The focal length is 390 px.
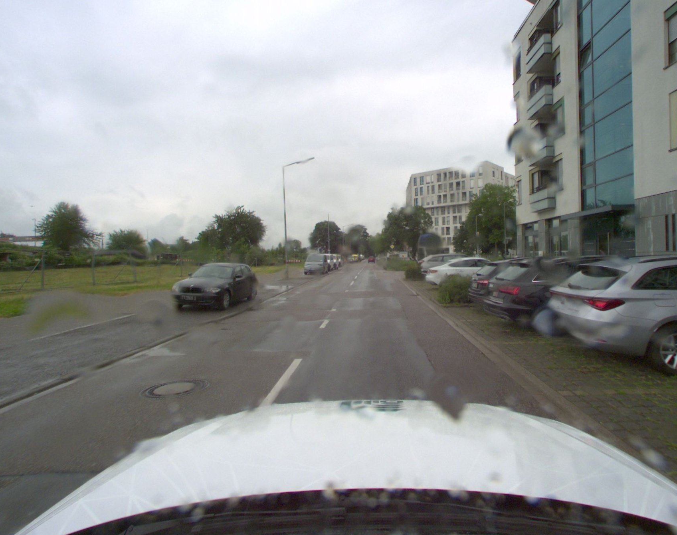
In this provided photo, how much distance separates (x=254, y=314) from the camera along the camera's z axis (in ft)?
36.3

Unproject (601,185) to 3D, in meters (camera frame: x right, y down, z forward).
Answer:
(11.83, -3.62, 16.39)

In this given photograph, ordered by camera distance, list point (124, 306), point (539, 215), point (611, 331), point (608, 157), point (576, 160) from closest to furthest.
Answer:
1. point (611, 331)
2. point (124, 306)
3. point (608, 157)
4. point (576, 160)
5. point (539, 215)

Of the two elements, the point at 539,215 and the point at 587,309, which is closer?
the point at 587,309

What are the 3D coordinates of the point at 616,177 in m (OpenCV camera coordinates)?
(11.55, -3.66, 15.06)

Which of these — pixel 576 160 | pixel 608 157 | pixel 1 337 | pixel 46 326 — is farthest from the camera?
pixel 576 160

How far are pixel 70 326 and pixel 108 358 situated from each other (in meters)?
3.48

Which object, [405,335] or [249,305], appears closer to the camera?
[405,335]

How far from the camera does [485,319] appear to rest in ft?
29.2

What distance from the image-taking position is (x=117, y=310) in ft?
37.8

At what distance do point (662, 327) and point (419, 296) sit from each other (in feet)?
34.5

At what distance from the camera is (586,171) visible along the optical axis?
17390mm

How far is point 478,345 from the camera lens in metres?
6.62

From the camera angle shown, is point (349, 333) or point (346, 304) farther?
point (346, 304)

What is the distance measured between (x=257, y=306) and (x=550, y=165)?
1896 cm

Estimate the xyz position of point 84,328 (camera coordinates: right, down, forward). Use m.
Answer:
(-5.48, 1.30, 8.91)

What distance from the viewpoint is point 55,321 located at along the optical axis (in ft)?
32.2

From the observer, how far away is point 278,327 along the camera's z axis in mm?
8709

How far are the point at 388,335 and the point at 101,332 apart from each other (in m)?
6.01

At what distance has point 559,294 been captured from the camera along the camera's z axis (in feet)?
18.0

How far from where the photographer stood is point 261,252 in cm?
6557

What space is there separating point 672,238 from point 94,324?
669 inches

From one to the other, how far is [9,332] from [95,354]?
301cm
